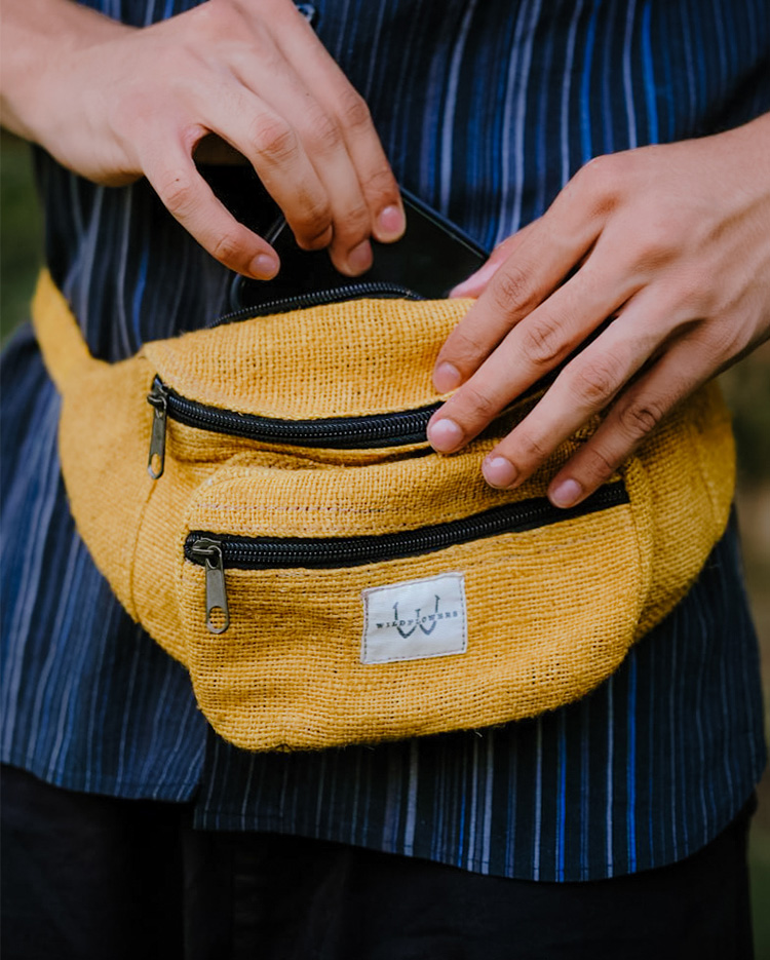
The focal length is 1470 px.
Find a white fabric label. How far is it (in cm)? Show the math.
Position in the image: (415, 619)
Endpoints: (361, 638), (464, 604)
Size in pixels = sqrt((464 - 361)**2 + (638 - 604)**2) = 108 px
True size ~ 4.3 cm
Distance = focal length * true size / size in pixels = 1470 * 4.3 / 108 = 58.5 cm
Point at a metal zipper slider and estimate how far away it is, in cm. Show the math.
Position in the image: (157, 429)
Endpoints: (155, 478), (159, 381)
Size in pixels = sqrt((159 - 155)**2 + (478 - 381)**2) = 97 px
True size ~ 4.0 cm
Distance = focal length * true size / size in pixels = 1470 * 4.0 / 97 = 60.6 cm
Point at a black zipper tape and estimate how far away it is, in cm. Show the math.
Position in the image: (400, 539)
Endpoints: (191, 561), (625, 502)
Size in pixels = sqrt((625 - 191)**2 + (561 - 502)**2) = 438 px
True size ~ 17.4 cm
Distance = focal length * true size / size in pixels = 1470 * 17.4 / 438 = 58.4 cm
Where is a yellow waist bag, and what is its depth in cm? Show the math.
Position in the image: (362, 527)
Endpoints: (65, 455), (676, 599)
Size in pixels = sqrt((676 - 65)**2 + (599 - 455)**2) = 628 px
True size ~ 25.4 cm
Distance = focal length * true size / size in pixels = 1470 * 25.4 / 628 = 59.5 cm
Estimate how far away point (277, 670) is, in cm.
59.5
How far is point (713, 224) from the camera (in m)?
0.57
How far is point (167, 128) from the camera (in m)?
0.59
